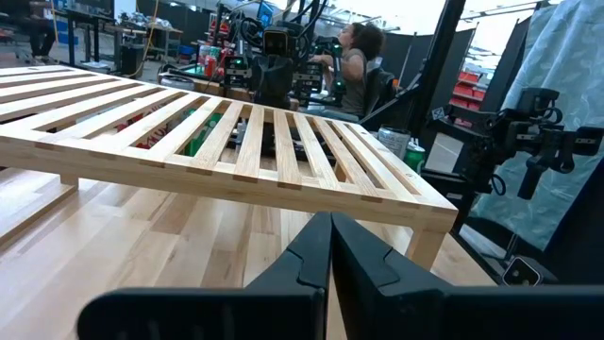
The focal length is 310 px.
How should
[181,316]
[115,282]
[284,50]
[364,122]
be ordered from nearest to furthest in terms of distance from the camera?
[181,316] → [115,282] → [284,50] → [364,122]

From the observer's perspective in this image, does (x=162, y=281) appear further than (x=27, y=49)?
No

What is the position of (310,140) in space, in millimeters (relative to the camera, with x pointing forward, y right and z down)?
(308, 7, -32)

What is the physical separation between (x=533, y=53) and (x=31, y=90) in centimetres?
306.3

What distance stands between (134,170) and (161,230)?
0.235 meters

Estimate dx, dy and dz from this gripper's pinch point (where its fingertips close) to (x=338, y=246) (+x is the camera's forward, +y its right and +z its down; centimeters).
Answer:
(-2.2, 0.0, 0.2)

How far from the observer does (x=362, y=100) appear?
2000 mm

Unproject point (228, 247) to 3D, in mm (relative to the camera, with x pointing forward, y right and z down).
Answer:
(388, -95, 96)

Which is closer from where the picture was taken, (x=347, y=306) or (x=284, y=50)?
(x=347, y=306)

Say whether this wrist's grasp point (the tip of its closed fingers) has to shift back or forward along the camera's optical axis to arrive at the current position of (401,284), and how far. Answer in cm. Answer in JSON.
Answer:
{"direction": "back", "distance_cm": 5.2}

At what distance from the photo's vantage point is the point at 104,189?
0.447 m

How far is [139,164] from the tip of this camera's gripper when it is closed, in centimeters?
13.1

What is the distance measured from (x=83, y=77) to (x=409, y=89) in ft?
2.198

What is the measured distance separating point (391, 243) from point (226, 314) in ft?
1.578

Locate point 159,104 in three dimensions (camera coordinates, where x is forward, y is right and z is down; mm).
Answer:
(316, -150, -70)

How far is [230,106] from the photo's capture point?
38.0 cm

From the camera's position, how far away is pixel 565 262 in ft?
6.860

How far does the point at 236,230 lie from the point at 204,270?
9.0 cm

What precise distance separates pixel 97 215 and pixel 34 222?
0.061 meters

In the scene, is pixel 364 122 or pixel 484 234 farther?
pixel 484 234

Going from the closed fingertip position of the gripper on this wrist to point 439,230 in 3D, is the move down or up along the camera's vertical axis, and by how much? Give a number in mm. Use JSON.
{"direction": "down", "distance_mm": 24}

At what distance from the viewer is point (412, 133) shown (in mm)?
784

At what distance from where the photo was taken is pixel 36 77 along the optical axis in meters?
0.293

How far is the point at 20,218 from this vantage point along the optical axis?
34.4 centimetres

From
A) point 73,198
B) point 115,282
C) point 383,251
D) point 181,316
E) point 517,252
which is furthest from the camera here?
point 517,252

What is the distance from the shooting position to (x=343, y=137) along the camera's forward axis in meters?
0.368

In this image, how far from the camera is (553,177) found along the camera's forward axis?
219.1 cm
